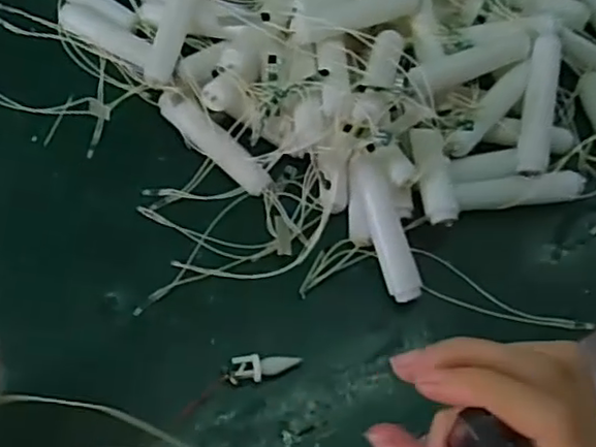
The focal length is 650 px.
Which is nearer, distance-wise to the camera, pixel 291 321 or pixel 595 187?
pixel 291 321

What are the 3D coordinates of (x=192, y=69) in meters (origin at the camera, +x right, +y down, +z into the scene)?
(-0.071, -0.102, 0.439)

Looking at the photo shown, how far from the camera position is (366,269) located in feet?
1.27

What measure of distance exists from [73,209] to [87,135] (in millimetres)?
54

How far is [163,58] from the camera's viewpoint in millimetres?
424

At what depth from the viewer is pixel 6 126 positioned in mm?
428

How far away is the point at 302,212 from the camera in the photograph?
40.3cm

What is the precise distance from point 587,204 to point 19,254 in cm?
35.2

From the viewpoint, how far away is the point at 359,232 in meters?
0.39

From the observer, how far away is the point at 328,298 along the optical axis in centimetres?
38.2

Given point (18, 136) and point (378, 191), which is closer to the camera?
point (378, 191)

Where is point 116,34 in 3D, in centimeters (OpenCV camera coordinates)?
(-12.6, -13.0, 45.3)

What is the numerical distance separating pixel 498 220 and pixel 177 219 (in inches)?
8.05

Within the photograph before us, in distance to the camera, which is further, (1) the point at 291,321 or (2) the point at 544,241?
(2) the point at 544,241

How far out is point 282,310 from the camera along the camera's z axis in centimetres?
37.9

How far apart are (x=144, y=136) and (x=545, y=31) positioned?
0.26 meters

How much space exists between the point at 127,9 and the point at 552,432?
0.40 m

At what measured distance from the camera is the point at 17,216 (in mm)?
399

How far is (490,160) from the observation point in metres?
0.43

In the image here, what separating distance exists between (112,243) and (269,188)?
0.10m

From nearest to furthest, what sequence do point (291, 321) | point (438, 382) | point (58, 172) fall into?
point (438, 382)
point (291, 321)
point (58, 172)

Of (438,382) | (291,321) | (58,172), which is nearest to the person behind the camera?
(438,382)

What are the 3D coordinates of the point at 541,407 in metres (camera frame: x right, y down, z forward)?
(0.071, 0.054, 0.193)
